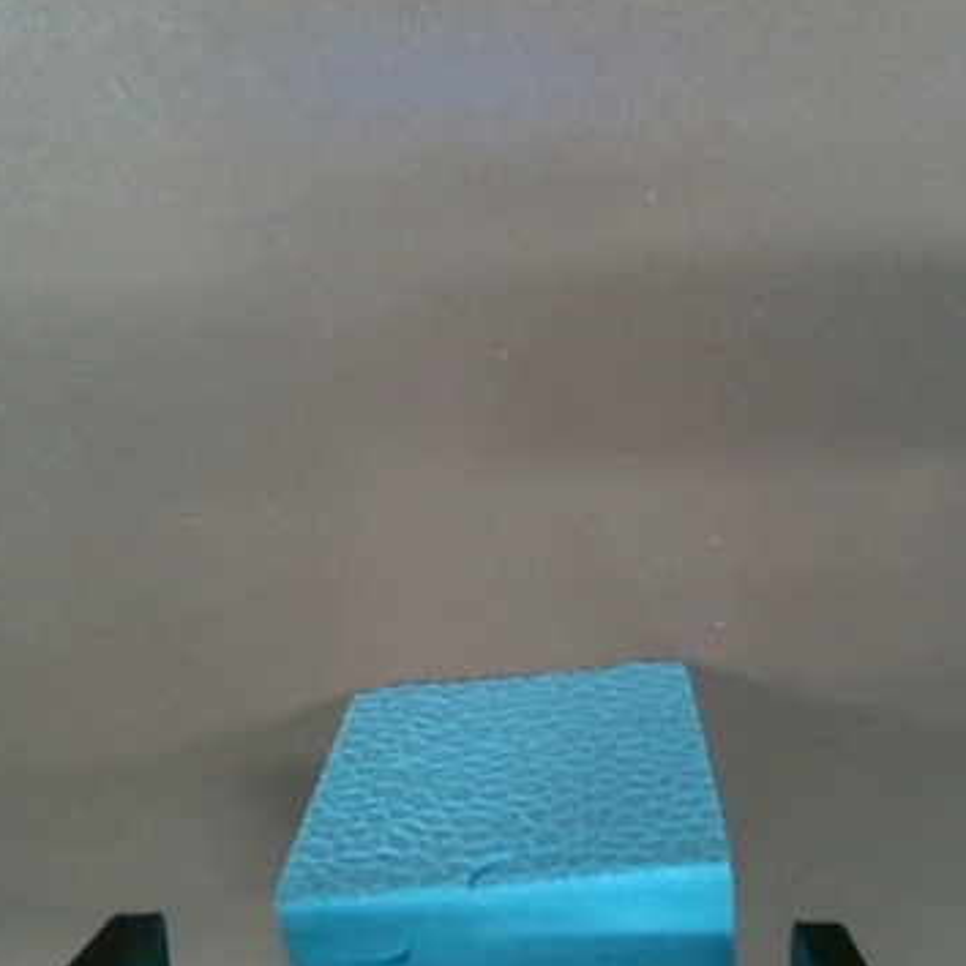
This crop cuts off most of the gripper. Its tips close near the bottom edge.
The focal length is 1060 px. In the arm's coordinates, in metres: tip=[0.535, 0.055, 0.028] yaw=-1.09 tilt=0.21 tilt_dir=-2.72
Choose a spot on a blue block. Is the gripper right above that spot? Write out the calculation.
Blue block: pixel (506, 890)
Spot straight below the gripper: (488, 945)
Offset right in the image ≈ 0.005 m
Offset up in the image ≈ 0.027 m
Image right, in the arm's axes = (cos(yaw), sin(yaw)) = (cos(-1.09), sin(-1.09)) = (0.462, -0.887)
Image up, in the arm's axes = (-sin(yaw), cos(yaw)) = (0.887, 0.462)
Move = offset right × image right + offset up × image up = 0.005 × (0.462, -0.887) + 0.027 × (0.887, 0.462) = (0.026, 0.008) m
Goal = tip + move = (0.535, 0.055) + (0.026, 0.008) = (0.561, 0.063) m
Distance to move = √(0.026² + 0.008²) = 0.027 m
Lined up (within 0.02 m)? 0.027 ≥ 0.02, so no
